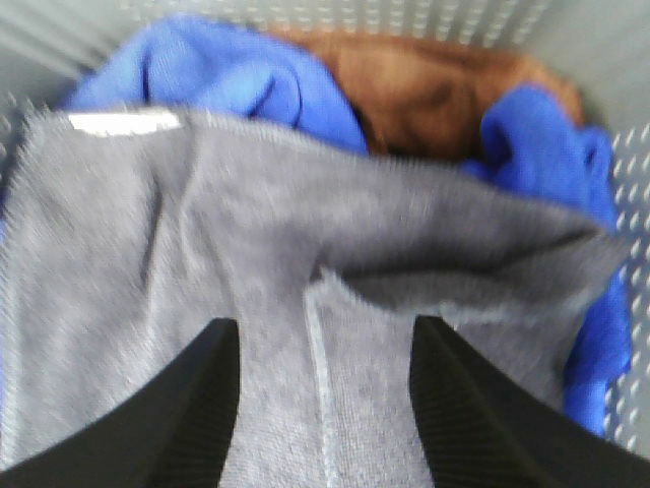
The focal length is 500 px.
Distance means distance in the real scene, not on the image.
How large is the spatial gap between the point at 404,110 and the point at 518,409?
165mm

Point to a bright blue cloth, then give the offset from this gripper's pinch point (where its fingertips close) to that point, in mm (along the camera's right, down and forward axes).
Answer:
(224, 76), offset (-40, -90, 83)

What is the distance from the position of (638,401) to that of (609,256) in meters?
0.059

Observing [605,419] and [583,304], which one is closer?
[583,304]

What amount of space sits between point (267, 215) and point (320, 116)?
4.7 centimetres

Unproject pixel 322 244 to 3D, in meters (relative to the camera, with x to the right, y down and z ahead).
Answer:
(0.000, 0.008, 0.186)

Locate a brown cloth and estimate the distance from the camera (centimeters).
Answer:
[427,92], 22.1 centimeters

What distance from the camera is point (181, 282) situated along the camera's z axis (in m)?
0.192

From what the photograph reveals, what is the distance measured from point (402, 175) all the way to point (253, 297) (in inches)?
2.91

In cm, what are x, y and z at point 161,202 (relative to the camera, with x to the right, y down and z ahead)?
(-6.2, -0.7, 19.4)

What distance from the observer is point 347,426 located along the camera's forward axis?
18.4 centimetres

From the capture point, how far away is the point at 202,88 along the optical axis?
206 mm

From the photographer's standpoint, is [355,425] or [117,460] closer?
[117,460]

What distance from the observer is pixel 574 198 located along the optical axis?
0.182 meters

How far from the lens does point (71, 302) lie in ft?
0.624

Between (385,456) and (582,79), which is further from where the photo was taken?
(582,79)

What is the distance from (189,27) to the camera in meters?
0.218

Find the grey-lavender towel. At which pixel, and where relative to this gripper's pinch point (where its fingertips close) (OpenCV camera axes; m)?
(204, 255), offset (-0.045, -0.019, 0.072)

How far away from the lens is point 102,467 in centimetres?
6.2

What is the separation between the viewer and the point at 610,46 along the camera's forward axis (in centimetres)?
18.0
